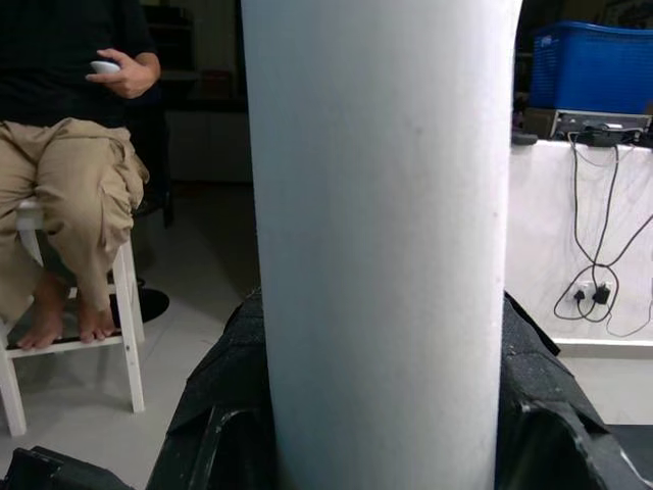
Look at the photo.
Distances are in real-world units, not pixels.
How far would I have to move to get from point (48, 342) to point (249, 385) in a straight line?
around 55.7 in
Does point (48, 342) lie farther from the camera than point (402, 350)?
yes
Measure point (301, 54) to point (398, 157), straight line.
around 0.8 in
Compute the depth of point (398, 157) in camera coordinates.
around 2.2 in
